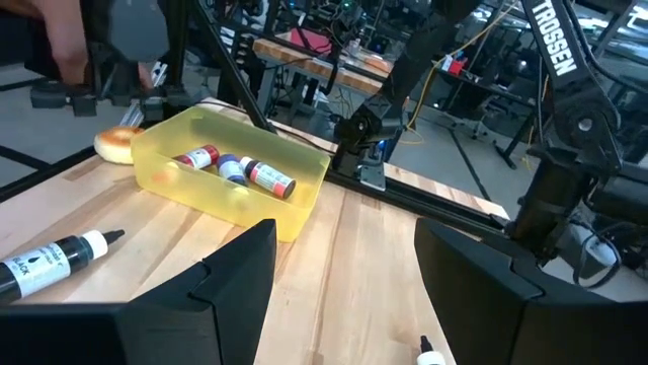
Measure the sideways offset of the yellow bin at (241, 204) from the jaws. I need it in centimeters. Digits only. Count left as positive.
11.8
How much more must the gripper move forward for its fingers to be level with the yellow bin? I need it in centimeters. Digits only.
29.6
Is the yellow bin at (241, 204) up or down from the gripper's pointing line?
down
